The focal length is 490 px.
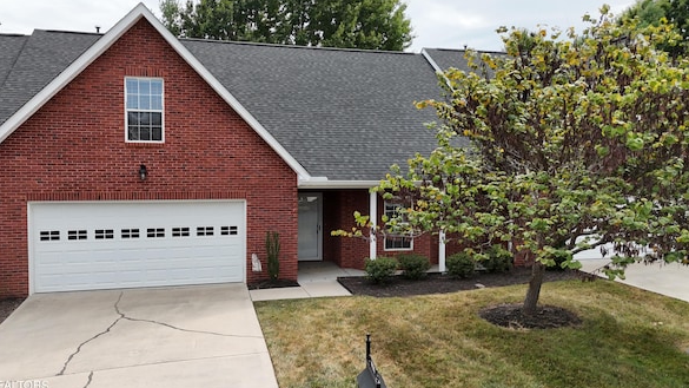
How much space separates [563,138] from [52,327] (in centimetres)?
834

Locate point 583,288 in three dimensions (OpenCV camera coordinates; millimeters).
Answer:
(5161, 2034, 10674)

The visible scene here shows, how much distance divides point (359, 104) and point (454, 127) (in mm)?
6577

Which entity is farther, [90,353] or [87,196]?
[87,196]

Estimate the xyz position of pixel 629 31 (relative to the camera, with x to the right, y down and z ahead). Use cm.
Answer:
(386, -220, 669)

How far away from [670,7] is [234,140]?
103 feet

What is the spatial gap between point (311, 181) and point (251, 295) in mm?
2796

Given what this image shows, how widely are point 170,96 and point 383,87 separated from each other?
23.4 feet

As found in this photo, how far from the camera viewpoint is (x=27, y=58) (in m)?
12.1

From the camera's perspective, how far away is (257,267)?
423 inches

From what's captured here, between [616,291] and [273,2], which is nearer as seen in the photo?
[616,291]

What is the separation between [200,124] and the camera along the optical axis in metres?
10.4

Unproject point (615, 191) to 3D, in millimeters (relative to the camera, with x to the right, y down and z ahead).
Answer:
(3462, -31, 6322)

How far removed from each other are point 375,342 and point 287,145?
617 cm

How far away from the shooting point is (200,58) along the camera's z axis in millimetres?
15015

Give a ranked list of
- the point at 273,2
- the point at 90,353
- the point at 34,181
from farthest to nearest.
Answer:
the point at 273,2 → the point at 34,181 → the point at 90,353

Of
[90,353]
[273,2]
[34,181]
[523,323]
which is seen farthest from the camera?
[273,2]

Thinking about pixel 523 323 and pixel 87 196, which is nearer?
pixel 523 323

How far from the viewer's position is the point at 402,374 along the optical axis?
20.3 ft

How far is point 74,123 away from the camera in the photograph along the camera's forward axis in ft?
31.7

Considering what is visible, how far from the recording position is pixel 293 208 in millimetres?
11138

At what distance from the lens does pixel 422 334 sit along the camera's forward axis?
7.66 metres

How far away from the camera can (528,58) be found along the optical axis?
7435 mm
